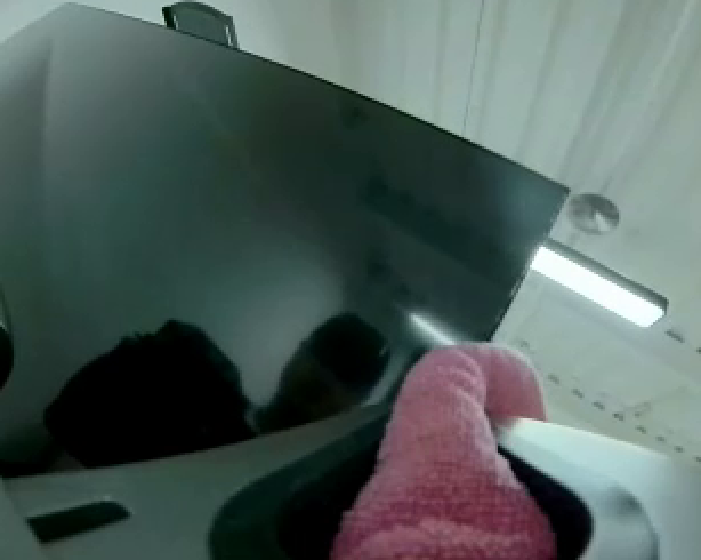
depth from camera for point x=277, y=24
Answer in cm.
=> about 129.4 centimeters
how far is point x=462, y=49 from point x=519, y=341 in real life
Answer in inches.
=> about 94.9 inches
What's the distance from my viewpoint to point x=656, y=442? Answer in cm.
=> about 247.0 centimeters
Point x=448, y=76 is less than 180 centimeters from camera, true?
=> yes
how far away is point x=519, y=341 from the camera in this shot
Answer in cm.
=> about 277.2 centimeters
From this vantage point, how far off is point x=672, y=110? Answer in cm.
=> about 78.9 centimeters
